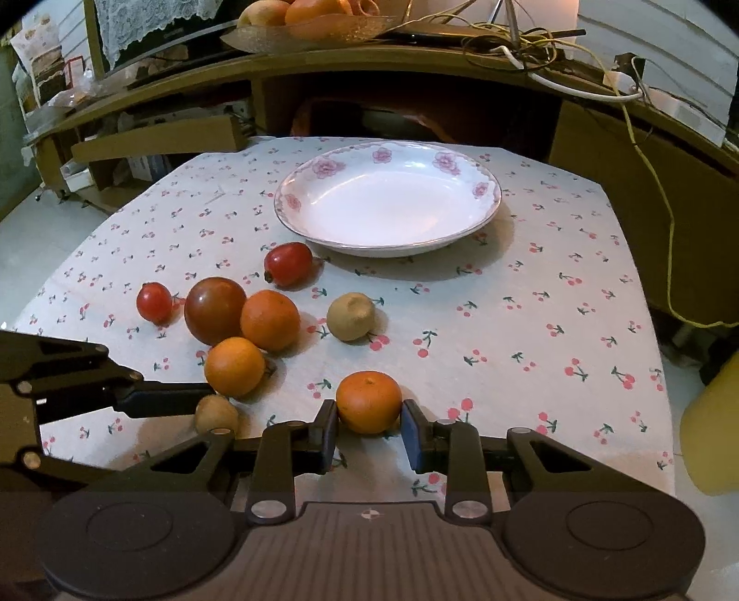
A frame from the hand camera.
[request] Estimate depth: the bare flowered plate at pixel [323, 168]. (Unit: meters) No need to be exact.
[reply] 0.30
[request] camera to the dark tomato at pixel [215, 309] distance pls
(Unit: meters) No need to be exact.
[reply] 0.18
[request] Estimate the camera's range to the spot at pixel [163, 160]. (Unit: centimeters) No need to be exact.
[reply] 62
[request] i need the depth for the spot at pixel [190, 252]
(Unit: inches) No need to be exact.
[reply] 11
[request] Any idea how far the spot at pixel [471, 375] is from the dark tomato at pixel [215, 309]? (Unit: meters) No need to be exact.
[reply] 0.15
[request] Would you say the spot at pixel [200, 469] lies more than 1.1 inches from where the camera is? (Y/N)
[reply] Y
